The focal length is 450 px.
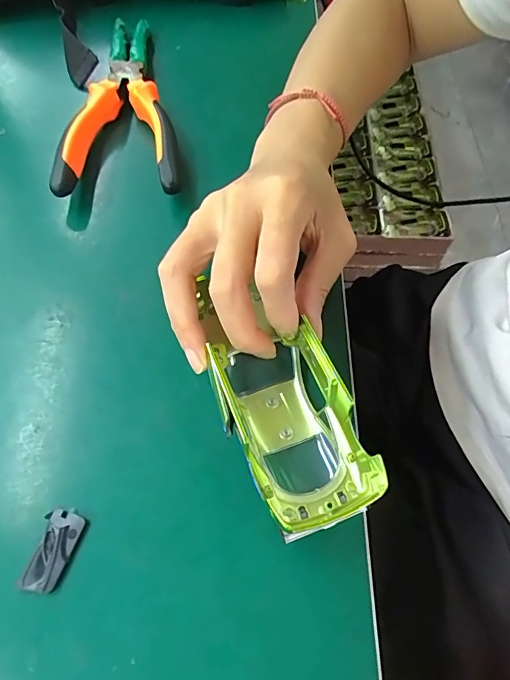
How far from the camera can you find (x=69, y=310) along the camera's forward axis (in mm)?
260

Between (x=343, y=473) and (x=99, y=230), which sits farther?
(x=99, y=230)

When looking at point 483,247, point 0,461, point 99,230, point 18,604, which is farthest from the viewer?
point 483,247

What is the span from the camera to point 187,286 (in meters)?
0.216

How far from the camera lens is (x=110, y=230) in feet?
0.948

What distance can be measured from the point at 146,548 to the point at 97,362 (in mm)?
100

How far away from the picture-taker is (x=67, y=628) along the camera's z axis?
192mm

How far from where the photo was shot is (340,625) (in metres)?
0.198

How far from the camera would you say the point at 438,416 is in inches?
15.33

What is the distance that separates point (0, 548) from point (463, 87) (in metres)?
1.676

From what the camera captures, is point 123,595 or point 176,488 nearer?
point 123,595

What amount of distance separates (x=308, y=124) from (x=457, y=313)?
22.6cm

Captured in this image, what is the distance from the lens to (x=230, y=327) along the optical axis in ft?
0.702

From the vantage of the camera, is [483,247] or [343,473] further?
[483,247]

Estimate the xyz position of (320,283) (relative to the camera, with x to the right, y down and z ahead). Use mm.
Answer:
(34, -30, 237)

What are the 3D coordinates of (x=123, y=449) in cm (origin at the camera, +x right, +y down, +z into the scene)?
(-6.7, 5.5, 23.0)

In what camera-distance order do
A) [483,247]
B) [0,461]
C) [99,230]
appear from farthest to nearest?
[483,247], [99,230], [0,461]

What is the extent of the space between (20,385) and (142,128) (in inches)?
8.20

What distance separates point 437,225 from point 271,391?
3.026 ft

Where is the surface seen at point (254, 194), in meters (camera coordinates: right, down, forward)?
(-0.001, -0.069, 0.212)

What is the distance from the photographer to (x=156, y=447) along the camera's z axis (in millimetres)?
232

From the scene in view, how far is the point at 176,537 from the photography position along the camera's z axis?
0.213 metres

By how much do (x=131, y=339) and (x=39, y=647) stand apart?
0.481 feet
